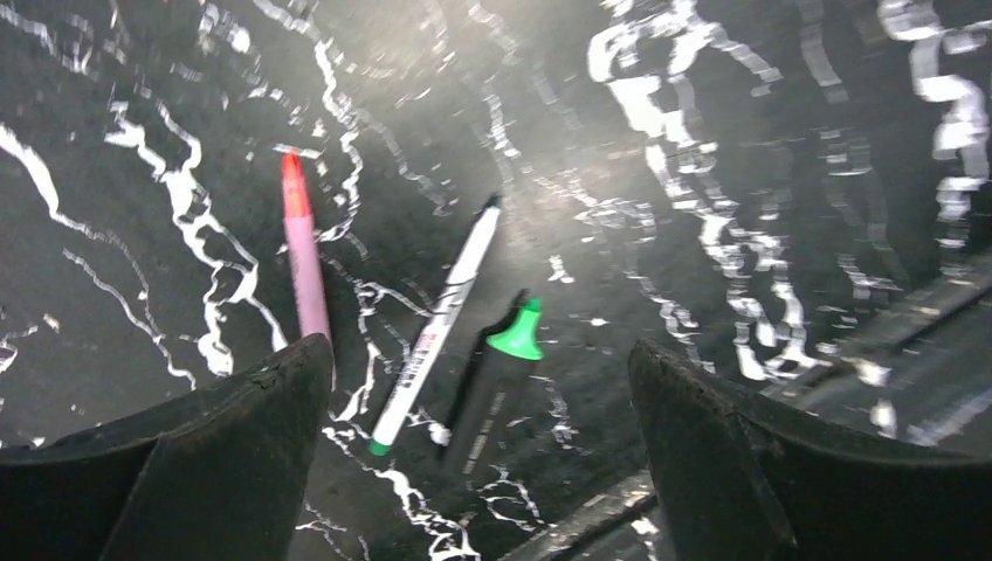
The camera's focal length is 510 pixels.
(1) Can you confirm whether the slim magenta pen located at <297, 216> is to the right of the gripper?
[1] Yes
[2] No
Solution: 2
(2) Robot gripper question: is the slim white pen located at <463, 274> more than 2 in from the fingertips in a straight line?
[1] Yes
[2] No
Solution: 1
(3) Is 4.6 in forward too far, in the sense that the gripper's fingertips would go past the slim magenta pen located at <297, 216>?
[1] No
[2] Yes
Solution: 2
